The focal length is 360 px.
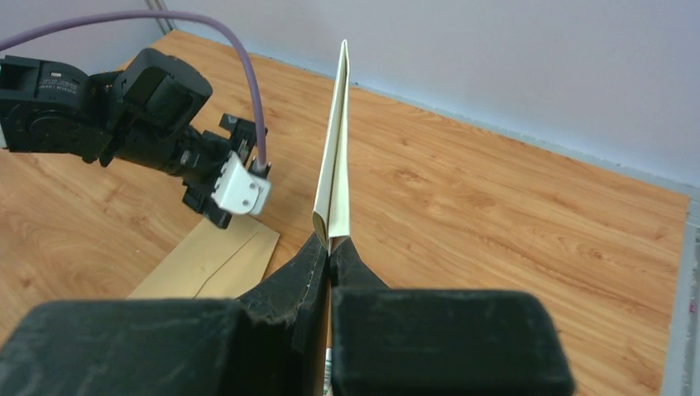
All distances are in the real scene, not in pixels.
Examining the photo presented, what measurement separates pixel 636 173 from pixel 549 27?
26.5cm

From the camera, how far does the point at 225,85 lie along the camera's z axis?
741 millimetres

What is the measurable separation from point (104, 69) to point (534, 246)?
96.9cm

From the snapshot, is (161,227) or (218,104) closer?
(161,227)

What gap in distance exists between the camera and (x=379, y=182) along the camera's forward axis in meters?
0.56

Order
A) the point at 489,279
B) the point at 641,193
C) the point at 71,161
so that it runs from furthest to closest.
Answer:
1. the point at 71,161
2. the point at 641,193
3. the point at 489,279

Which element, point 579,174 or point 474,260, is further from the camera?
point 579,174

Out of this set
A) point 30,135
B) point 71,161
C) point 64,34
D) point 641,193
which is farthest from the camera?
point 64,34

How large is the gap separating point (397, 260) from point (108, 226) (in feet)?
1.50

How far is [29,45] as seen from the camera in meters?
0.70

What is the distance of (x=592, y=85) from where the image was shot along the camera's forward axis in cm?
48.6

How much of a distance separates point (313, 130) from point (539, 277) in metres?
0.42

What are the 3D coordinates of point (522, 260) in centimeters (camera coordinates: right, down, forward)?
(22.6, 8.2, 46.4)

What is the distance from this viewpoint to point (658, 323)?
0.41 m

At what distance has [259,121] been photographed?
0.42 m

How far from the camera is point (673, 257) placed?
449 millimetres

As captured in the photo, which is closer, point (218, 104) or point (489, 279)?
point (489, 279)

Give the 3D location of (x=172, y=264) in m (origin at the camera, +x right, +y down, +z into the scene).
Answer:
(-0.256, 0.097, 0.507)

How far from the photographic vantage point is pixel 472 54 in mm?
545

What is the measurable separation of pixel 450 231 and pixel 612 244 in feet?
0.68

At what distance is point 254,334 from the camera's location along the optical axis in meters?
0.04

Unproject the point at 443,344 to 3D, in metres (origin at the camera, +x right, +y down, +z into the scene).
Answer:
(0.008, 0.013, 0.031)

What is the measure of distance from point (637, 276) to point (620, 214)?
0.09 meters
